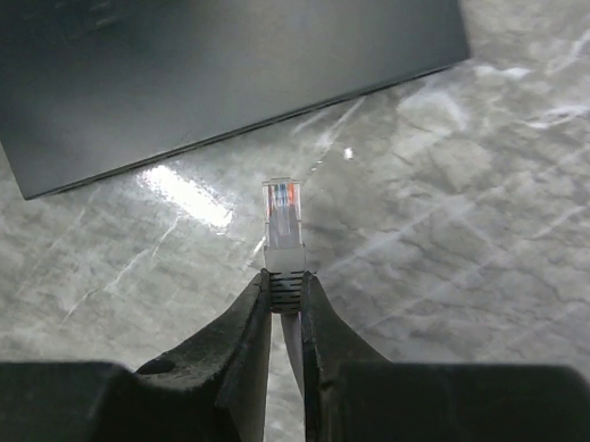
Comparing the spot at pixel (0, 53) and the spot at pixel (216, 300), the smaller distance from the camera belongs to the spot at pixel (0, 53).
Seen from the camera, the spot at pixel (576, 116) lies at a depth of 16 centimeters.
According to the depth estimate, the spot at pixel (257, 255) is 18 centimeters from the camera.
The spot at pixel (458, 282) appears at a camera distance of 18 centimeters.
